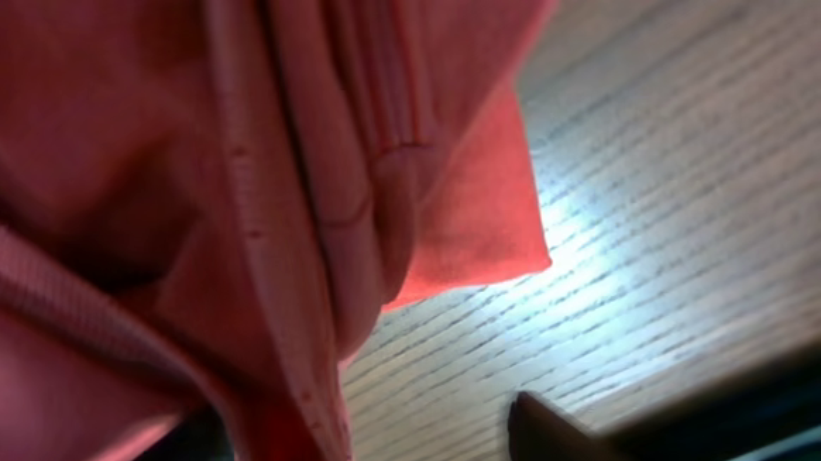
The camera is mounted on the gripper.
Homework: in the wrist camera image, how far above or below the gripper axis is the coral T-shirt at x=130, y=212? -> Around 41 mm up, I think.
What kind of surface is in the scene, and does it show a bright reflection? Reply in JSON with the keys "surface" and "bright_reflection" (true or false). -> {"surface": "wood-grain surface", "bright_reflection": true}
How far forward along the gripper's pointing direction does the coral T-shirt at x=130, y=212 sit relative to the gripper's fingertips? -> 12 mm along the approach axis.
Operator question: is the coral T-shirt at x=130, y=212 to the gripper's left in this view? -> Yes
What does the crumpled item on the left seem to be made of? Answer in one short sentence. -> It seems to be made of soft fabric.
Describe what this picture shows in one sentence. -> A close-up view shows folded and bunched red or coral cloth on a wood-grain surface with a bright patch of reflected light, and blurry dark parts at the bottom edge.
